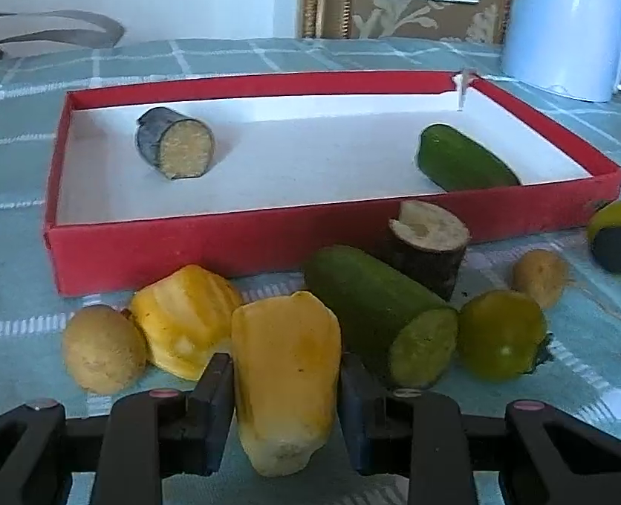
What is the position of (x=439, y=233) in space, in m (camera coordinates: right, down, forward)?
(0.053, -0.008, 0.224)

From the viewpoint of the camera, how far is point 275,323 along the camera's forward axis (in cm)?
13.5

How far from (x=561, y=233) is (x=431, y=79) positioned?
19.3 cm

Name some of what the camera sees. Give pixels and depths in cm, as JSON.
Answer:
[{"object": "cut cucumber", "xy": [380, 315], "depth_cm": 18.5}, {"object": "green-yellow round fruit", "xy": [503, 334], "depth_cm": 18.5}]

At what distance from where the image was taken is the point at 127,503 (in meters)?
0.065

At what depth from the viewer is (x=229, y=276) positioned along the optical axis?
23.3 centimetres

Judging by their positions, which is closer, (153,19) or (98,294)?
(98,294)

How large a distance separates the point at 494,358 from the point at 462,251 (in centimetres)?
5.2

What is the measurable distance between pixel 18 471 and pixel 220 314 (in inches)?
4.72

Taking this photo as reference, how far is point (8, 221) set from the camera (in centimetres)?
26.1

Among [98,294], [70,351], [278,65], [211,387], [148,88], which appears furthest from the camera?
[278,65]

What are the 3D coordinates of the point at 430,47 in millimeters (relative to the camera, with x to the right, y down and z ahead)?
(159, -267, 685)

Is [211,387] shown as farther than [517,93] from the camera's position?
No

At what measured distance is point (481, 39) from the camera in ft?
2.828

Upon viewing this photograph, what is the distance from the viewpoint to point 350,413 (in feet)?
0.366

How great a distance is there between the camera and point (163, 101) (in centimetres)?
36.6

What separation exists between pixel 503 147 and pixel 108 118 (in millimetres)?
283

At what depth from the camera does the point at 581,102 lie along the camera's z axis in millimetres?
574
